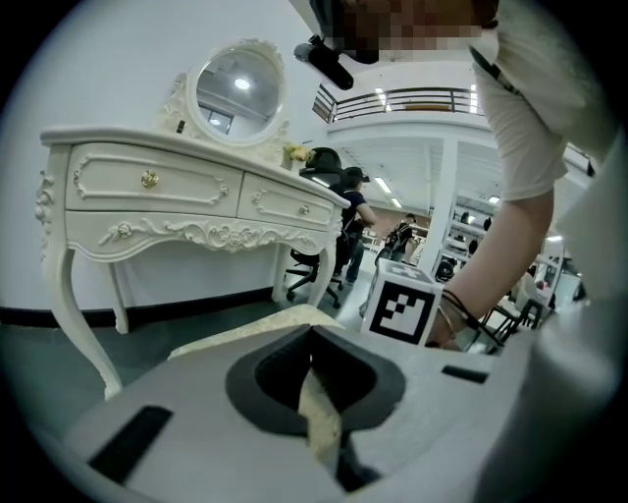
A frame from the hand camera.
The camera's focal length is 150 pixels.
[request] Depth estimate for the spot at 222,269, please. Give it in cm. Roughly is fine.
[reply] About 75 cm
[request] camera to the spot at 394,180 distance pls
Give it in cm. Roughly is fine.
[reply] About 408 cm
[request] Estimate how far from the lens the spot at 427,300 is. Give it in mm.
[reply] About 109 mm
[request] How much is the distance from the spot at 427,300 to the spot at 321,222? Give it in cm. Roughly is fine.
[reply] About 47 cm
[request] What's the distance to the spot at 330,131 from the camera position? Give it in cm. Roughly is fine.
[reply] About 288 cm
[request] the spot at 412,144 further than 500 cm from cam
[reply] No
